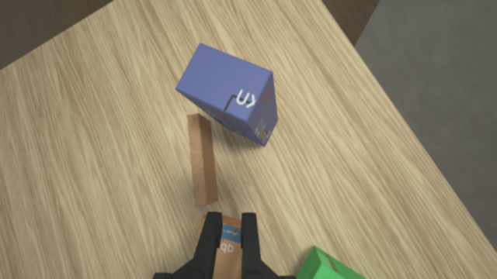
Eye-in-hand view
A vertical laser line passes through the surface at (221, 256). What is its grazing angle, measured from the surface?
~90°
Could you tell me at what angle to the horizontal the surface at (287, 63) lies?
~0°
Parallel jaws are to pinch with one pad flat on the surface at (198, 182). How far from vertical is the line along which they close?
~0°
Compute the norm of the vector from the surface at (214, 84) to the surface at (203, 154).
~3.5 inches
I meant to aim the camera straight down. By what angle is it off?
~13°
